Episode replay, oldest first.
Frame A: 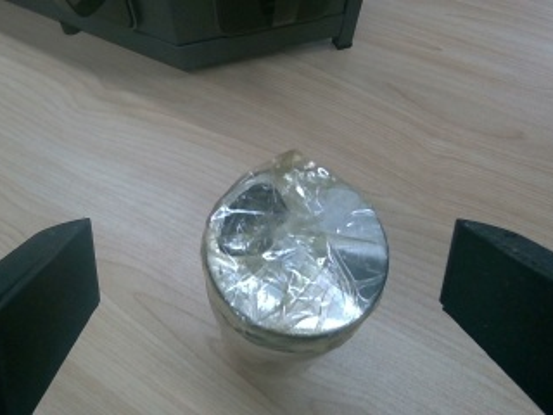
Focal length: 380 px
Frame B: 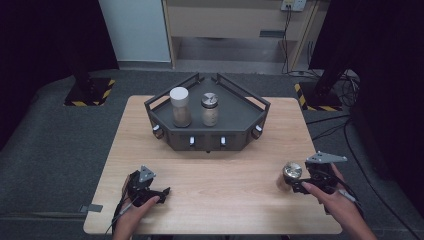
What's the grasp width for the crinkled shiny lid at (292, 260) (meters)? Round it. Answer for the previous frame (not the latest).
0.05

